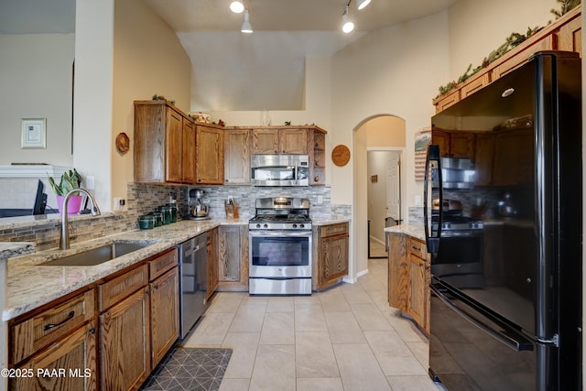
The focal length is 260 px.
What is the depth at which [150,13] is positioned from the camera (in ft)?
9.57

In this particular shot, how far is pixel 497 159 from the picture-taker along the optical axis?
45.1 inches

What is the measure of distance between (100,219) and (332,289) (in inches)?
108

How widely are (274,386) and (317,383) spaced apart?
0.97 feet

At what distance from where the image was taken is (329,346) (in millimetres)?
2180

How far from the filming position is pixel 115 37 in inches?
91.7

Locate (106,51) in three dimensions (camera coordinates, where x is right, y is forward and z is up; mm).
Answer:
(-1664, 2279, 1284)

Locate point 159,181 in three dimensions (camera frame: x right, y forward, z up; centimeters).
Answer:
(-136, 260, 14)

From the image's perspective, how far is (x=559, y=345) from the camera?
976mm

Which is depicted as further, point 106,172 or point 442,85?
point 442,85

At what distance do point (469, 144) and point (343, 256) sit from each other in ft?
8.46

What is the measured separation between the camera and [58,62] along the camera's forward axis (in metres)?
2.84

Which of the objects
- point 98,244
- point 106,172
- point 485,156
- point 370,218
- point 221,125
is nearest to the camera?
point 485,156

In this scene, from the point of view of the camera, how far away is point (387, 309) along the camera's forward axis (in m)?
2.86

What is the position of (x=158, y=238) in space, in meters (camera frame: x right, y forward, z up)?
(-1.12, 2.12, -0.36)

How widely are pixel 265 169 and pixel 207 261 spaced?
4.80 feet

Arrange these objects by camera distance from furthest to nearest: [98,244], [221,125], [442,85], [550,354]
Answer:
1. [221,125]
2. [442,85]
3. [98,244]
4. [550,354]

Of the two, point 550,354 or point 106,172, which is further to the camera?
point 106,172

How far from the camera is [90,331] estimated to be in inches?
47.3

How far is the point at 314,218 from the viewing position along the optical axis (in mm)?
3754

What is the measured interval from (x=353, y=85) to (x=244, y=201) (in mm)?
2371

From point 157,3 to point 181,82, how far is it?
997mm

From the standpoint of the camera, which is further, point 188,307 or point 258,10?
point 258,10
